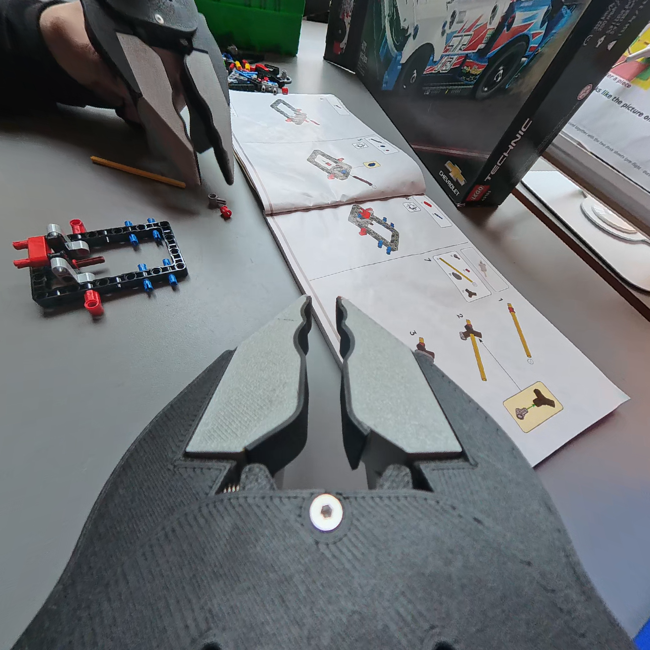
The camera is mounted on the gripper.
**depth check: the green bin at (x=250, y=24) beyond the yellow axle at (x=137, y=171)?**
Yes.

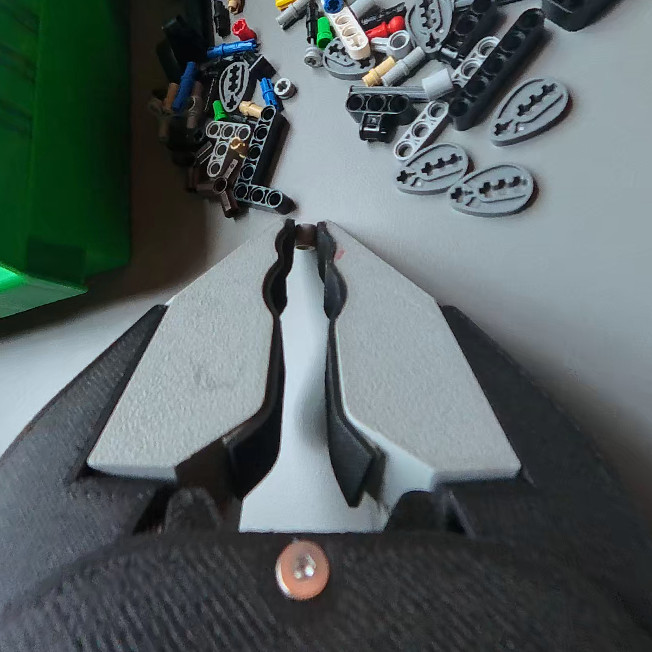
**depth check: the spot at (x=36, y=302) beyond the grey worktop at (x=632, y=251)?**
Yes.

